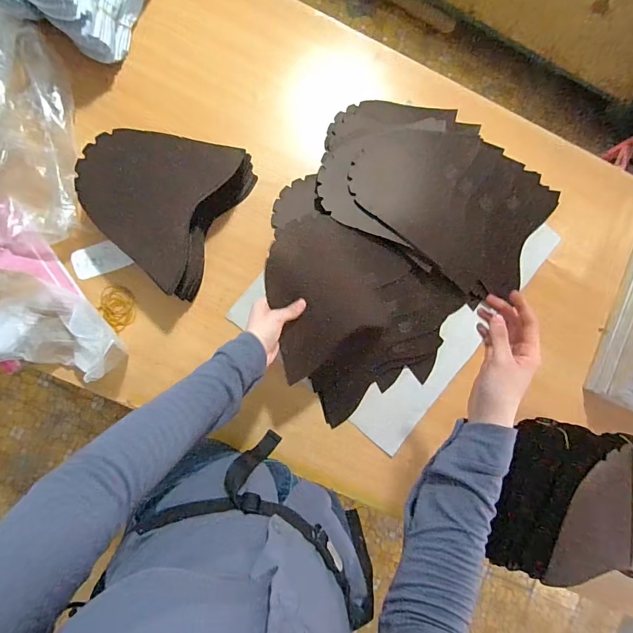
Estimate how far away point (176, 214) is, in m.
0.59
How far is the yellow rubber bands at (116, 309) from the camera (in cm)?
67.5
